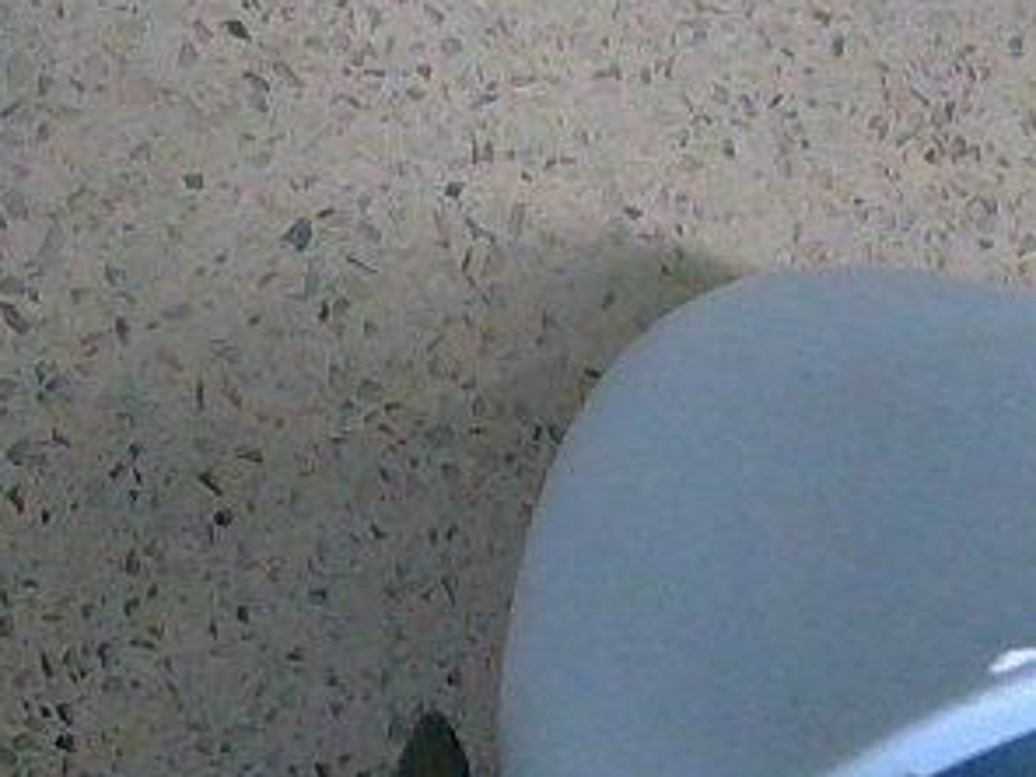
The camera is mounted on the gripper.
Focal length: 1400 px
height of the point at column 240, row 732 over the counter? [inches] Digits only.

0.0

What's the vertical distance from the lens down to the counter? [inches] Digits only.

5.9

